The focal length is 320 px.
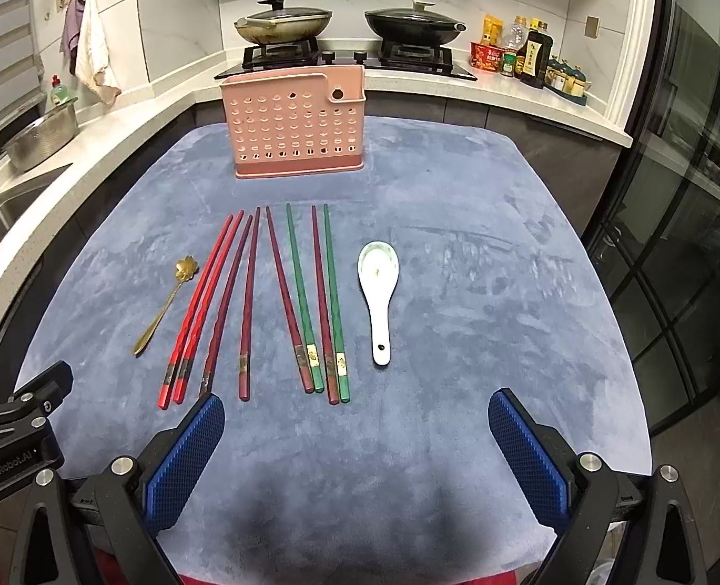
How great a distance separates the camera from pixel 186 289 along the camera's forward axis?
29.8cm

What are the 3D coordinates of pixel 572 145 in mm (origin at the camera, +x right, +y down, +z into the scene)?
(646, -453, 766)

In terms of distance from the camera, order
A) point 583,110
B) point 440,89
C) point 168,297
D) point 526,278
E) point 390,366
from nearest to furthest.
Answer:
point 390,366 < point 168,297 < point 526,278 < point 440,89 < point 583,110

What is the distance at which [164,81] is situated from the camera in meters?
0.683

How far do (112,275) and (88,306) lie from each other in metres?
0.050

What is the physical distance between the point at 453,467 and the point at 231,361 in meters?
0.191

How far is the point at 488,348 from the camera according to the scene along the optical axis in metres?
0.262

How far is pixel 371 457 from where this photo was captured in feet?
0.670

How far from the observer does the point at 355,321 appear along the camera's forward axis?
279mm

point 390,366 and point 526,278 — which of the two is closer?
point 390,366

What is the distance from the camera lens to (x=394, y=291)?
0.984 feet

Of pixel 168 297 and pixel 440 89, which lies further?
pixel 440 89

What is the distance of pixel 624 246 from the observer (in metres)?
0.866

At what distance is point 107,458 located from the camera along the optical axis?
182mm

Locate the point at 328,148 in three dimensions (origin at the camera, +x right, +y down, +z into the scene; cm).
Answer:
(-4.2, -19.6, 41.4)

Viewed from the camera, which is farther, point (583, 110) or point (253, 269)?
point (583, 110)

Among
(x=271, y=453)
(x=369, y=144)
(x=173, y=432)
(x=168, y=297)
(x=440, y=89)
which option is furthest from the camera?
(x=440, y=89)

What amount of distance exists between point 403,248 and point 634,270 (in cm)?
99.4

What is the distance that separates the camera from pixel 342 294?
29.7 cm

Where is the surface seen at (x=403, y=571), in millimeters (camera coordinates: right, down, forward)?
(28, 177, 150)

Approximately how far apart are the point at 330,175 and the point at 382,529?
0.413 m

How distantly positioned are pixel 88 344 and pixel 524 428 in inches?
14.62

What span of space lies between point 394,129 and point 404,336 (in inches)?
17.44
